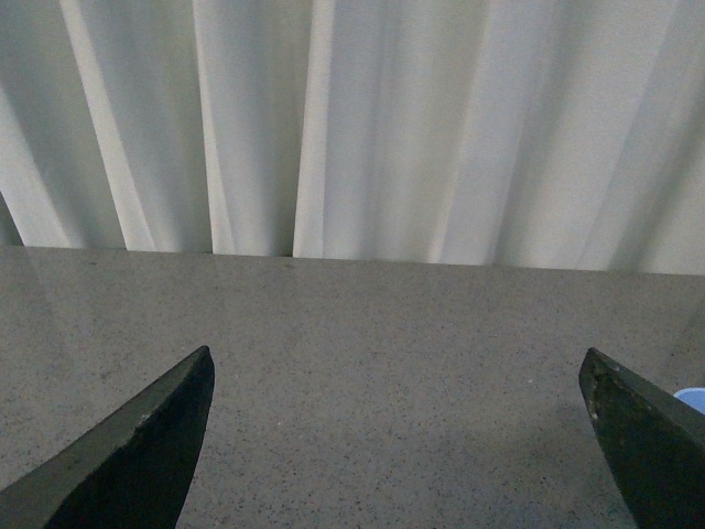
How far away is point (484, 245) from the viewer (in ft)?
2.194

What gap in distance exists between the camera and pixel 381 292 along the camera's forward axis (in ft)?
2.002

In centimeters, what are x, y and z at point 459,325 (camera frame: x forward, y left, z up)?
(55.2, -13.6, -6.9)

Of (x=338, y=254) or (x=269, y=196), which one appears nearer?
(x=269, y=196)

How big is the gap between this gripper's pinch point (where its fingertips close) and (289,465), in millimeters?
316

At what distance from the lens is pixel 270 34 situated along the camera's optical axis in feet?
1.765

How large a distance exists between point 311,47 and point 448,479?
0.468m

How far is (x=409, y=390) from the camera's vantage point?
1.488ft

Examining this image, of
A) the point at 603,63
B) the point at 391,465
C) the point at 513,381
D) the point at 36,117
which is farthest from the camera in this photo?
the point at 36,117

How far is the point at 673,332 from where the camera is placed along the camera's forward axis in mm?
554

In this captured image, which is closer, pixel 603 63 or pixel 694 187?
pixel 603 63

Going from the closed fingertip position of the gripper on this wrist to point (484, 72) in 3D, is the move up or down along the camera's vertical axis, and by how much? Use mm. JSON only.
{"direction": "up", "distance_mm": 257}

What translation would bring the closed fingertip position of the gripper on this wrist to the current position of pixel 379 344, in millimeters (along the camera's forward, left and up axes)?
(414, -24, -64)

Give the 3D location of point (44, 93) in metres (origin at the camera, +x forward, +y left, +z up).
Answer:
(0.571, 0.403, 0.233)

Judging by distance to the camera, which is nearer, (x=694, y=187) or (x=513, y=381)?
(x=513, y=381)

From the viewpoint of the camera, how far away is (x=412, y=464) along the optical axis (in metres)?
0.380

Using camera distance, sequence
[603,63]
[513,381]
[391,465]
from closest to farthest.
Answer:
[391,465]
[513,381]
[603,63]

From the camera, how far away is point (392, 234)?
2.242 ft

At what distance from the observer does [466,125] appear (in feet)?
1.826

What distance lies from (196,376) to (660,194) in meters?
0.729

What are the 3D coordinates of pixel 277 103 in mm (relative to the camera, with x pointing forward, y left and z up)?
(586, 100, 224)

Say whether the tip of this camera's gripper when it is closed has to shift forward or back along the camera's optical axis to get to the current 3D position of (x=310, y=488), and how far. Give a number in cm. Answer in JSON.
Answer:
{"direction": "forward", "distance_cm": 25.6}

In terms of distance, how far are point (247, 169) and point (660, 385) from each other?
1.832 ft

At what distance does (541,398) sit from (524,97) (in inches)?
14.10

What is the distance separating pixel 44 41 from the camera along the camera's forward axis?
1.753 ft

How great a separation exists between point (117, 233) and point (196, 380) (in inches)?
27.74

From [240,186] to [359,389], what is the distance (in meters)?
0.328
